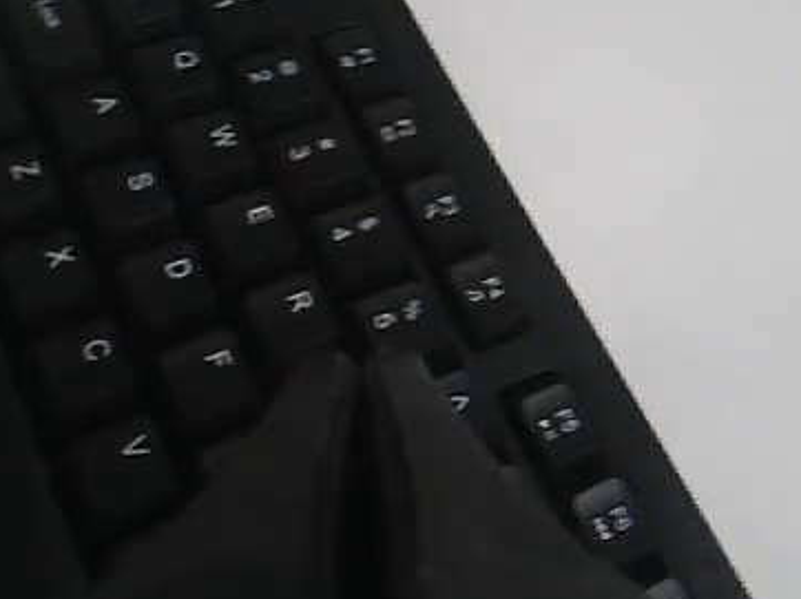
Operator: to point at the keyboard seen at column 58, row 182 how must the gripper move in left right and up down
Options: right 5.4 centimetres, then up 0.1 centimetres | left 5.4 centimetres, then up 0.1 centimetres
Robot: left 5.4 centimetres, then up 0.1 centimetres
Operator: Still short of the keyboard after the jaws advance 4.2 centimetres straight ahead?
Options: No | Yes
Robot: Yes
